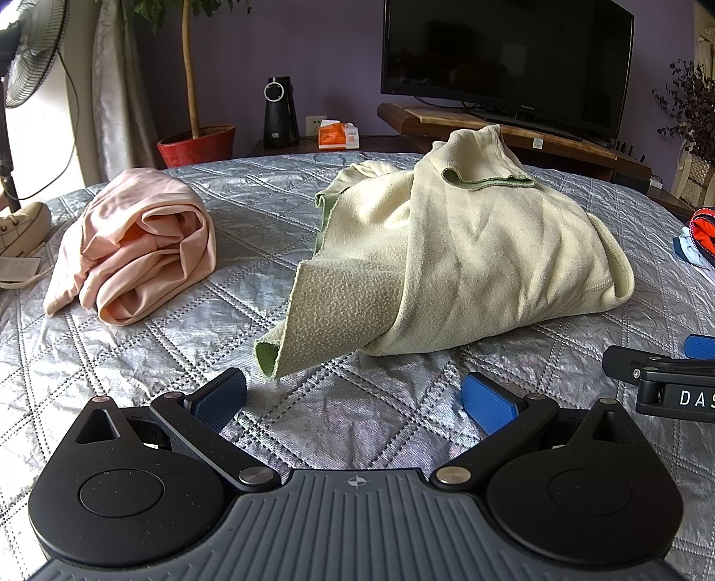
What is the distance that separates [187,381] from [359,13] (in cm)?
124.6

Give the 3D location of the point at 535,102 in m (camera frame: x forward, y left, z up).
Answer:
(0.848, -0.586, 0.640)

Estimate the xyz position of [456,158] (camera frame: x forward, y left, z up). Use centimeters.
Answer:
(18.6, -6.0, 8.5)

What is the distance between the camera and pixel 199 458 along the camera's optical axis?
62mm

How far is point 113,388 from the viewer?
0.12 m

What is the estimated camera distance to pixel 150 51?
761mm

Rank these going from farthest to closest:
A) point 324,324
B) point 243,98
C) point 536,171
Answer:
point 243,98
point 536,171
point 324,324

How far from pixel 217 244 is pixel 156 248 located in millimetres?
53

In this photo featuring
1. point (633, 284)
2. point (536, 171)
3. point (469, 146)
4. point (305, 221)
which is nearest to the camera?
point (633, 284)

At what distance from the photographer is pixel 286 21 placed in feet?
2.75

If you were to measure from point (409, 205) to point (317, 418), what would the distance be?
127mm

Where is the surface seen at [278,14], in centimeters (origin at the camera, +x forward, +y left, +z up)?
(81.8, 27.2, 96.9)

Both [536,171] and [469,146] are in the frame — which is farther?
[536,171]

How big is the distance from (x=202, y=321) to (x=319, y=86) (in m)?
1.13

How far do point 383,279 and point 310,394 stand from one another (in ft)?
0.18

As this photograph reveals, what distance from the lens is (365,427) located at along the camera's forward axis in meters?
0.12

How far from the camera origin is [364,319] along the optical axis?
0.402ft

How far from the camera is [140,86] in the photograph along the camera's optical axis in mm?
710

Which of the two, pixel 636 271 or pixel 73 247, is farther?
pixel 636 271

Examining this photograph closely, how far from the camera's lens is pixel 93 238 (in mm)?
166

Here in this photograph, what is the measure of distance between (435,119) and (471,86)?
9.20 inches

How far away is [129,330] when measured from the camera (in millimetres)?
157

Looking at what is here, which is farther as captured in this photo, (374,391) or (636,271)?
(636,271)
